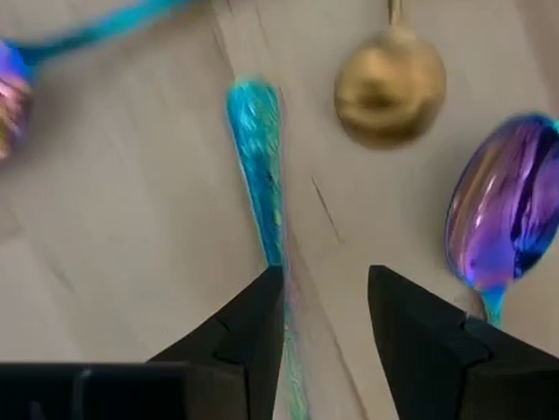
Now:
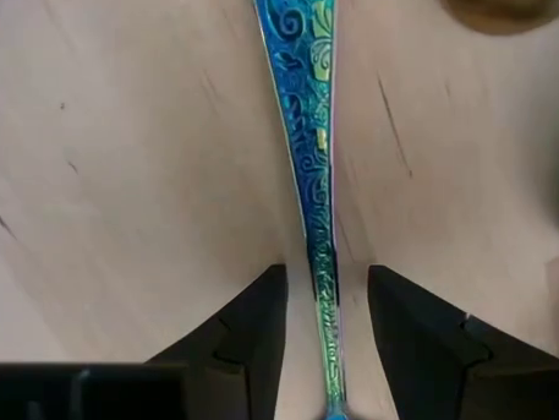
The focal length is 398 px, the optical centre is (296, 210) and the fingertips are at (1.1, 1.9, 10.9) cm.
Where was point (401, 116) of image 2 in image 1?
[332, 205]
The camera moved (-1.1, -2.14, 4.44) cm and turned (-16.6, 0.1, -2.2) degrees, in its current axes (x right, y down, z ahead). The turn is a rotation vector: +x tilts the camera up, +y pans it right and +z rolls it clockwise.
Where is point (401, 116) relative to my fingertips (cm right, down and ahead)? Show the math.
Same point in image 1: (332, 205)
Lens distortion: small
Corrected for the turn = (332, 205) rotated by (16.6, -0.1, 2.2) degrees = (335, 87)
Disparity in x = 335 − 401 = -66 px
Pixels from centre = 335 − 296 = 39 px
Depth = (focal length × move right − pixels from centre × move ahead) / disparity = (398 × (-1.1) − 39 × 4.44) / (-66) = (-437.8 − 173.16) / (-66) = -610.96 / (-66) = 9.3 cm
Right of the camera = (x − centre x) × depth / focal length = (401 − 296) × 9.3 / 398 = 2.5 cm
Down from the camera = (y − centre y) × depth / focal length = (116 − 210) × 9.3 / 398 = -2.2 cm
From the fingertips = (right, down, depth) − fingertips = (2.5, -2.2, 9.3) − (1.1, 1.9, 10.9) = (1.4, -4.1, -1.6) cm
If I closed now, would that point be between the fingertips? no
